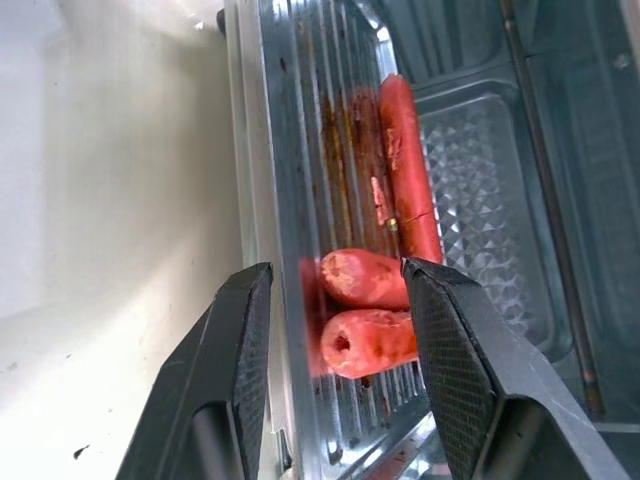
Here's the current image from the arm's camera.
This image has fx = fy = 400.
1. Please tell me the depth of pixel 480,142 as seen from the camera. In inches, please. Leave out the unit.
12.7
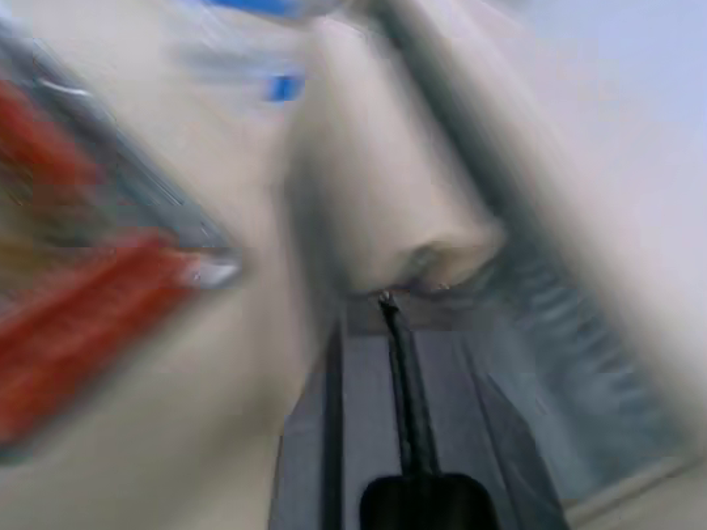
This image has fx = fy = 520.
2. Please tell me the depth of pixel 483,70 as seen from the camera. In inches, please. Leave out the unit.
6.7
